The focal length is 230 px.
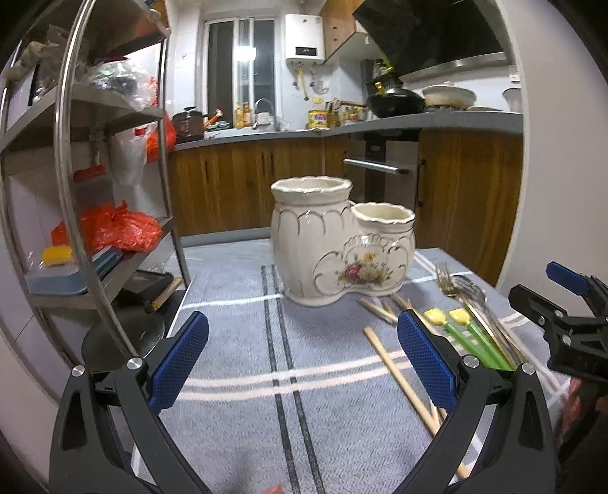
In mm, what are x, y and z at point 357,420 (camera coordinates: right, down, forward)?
(40, 123, 132)

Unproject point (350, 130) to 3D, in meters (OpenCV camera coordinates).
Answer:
(0.241, -0.581, 1.018)

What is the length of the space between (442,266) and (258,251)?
4.453 feet

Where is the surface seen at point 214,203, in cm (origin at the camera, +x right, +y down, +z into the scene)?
(-61.4, -32.8, 156.8)

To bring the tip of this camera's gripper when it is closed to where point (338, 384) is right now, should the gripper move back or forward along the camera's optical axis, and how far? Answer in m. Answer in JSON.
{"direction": "forward", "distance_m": 0.034}

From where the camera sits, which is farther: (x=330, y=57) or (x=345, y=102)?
(x=330, y=57)

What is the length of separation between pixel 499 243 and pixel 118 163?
4.373 ft

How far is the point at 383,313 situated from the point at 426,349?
0.166m

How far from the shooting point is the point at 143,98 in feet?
1.483

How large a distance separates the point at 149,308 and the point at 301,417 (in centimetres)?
72.0

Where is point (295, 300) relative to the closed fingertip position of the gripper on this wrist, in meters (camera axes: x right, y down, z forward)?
(-0.007, 0.024, 0.136)

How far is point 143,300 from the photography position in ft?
2.231

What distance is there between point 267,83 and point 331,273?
90.83 inches

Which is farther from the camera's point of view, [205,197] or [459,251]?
[205,197]

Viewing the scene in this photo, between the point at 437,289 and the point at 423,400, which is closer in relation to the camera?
the point at 423,400

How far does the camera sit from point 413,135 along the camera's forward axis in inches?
25.79

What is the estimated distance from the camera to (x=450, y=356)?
0.068 metres

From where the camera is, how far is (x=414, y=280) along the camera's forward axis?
297 mm

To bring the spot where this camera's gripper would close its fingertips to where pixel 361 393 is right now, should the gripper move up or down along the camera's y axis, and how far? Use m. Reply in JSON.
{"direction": "down", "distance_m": 0.078}

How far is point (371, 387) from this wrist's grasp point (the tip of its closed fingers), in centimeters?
9.9

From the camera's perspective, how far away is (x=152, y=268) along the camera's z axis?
0.895 meters

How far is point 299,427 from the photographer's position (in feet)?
0.425

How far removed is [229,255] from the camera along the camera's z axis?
1.535m

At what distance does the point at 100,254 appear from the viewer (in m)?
0.387

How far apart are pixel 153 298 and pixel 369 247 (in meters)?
0.806

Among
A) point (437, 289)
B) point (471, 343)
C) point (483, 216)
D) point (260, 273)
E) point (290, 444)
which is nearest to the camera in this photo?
point (290, 444)

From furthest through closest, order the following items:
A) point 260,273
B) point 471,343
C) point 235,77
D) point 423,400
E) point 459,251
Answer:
point 235,77 → point 459,251 → point 260,273 → point 471,343 → point 423,400
